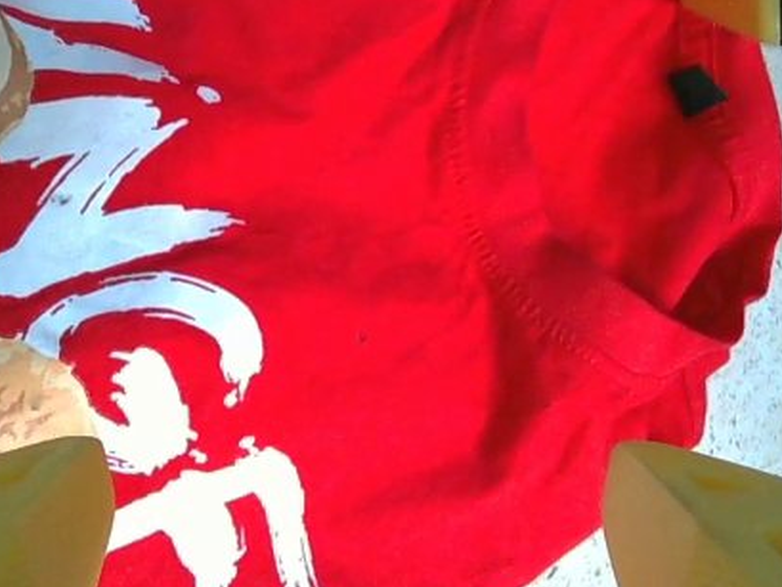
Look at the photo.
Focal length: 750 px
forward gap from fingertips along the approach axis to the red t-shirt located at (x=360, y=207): 11.2 cm
